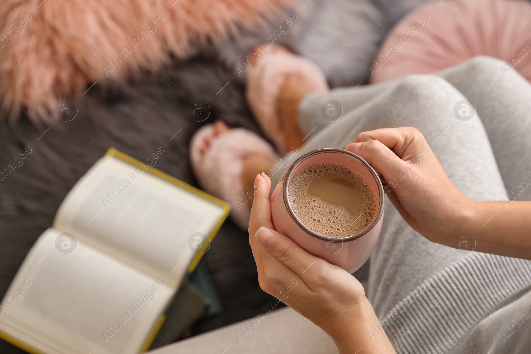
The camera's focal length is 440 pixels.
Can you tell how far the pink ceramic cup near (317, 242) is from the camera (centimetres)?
35.3
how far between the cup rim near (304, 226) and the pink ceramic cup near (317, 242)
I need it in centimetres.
1.8
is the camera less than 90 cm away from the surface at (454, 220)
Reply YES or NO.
YES.
